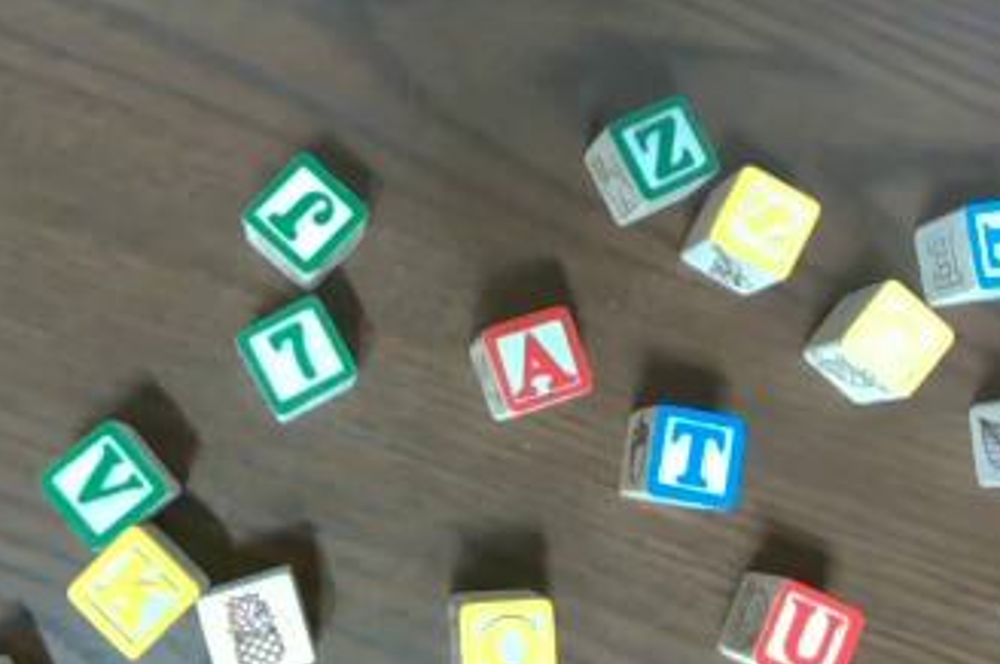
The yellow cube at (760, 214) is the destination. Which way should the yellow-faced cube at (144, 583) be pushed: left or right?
right
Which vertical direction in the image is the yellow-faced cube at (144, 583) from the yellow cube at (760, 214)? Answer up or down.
down
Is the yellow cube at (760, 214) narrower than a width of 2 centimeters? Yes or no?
no
